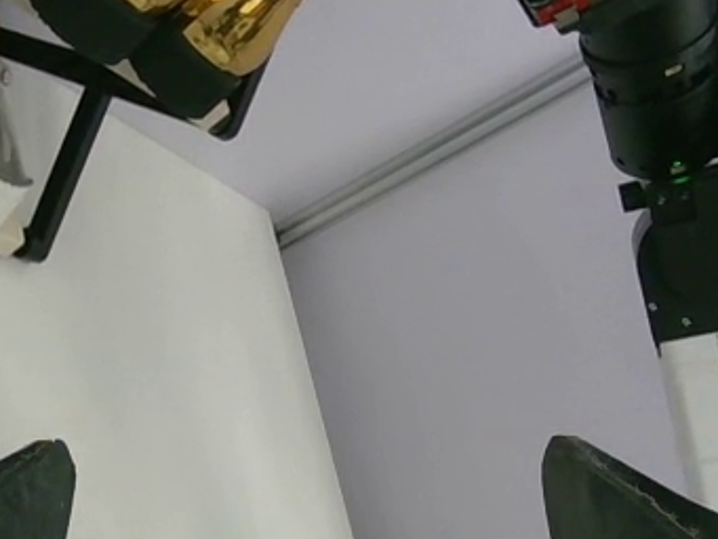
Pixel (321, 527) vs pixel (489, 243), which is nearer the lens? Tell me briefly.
Of pixel (489, 243) and pixel (321, 527), the one nearer the lens is pixel (321, 527).

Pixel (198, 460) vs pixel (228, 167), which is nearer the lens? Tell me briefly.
Of pixel (228, 167) and pixel (198, 460), the one nearer the lens is pixel (198, 460).

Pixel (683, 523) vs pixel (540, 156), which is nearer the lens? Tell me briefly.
Of pixel (540, 156) and pixel (683, 523), the one nearer the lens is pixel (683, 523).

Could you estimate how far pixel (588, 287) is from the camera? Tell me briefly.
Pixel (588, 287) appears at a camera distance of 960 mm.

